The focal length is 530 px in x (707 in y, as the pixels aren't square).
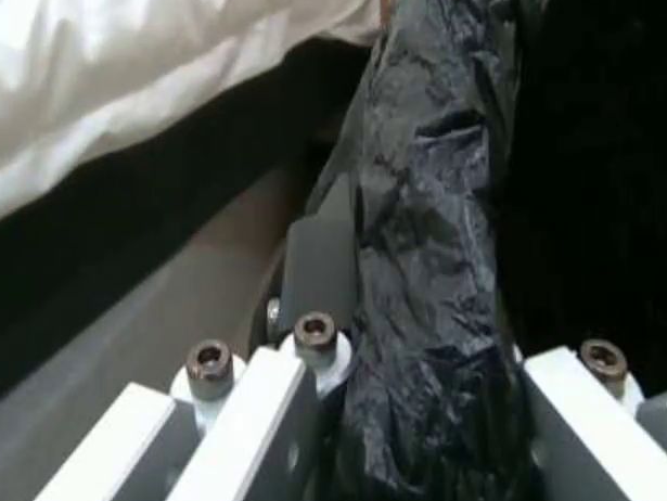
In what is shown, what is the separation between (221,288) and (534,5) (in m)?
0.568

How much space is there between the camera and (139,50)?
374 millimetres

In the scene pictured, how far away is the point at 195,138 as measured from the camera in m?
0.514

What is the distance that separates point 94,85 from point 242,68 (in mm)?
174

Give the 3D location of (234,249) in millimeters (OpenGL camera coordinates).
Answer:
(-127, 2, -685)

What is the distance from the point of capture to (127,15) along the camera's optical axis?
14.12 inches

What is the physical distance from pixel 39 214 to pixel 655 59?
0.367 meters

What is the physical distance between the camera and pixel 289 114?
0.683m

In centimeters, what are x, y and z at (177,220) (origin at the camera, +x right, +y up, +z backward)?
(-15.2, 2.2, -51.6)

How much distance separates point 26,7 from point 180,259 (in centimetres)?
26.7

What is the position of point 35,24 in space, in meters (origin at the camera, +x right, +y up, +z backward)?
(-0.175, 0.099, -0.301)

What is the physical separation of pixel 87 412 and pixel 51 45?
0.225 meters

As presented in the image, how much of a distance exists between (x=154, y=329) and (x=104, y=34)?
0.234m

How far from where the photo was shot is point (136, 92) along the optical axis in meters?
0.390

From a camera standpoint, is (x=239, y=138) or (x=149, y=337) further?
(x=239, y=138)

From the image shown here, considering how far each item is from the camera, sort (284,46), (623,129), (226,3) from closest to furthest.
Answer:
1. (623,129)
2. (226,3)
3. (284,46)

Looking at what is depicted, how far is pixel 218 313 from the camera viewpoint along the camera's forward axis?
65.4 centimetres

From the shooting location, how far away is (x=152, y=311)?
0.499 meters

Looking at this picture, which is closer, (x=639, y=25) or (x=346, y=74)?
(x=639, y=25)

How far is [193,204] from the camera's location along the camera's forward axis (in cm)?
53.3

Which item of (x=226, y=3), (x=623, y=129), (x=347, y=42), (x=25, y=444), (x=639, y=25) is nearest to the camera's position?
(x=639, y=25)

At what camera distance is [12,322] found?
366 millimetres

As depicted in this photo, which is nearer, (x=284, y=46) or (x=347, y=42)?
(x=284, y=46)
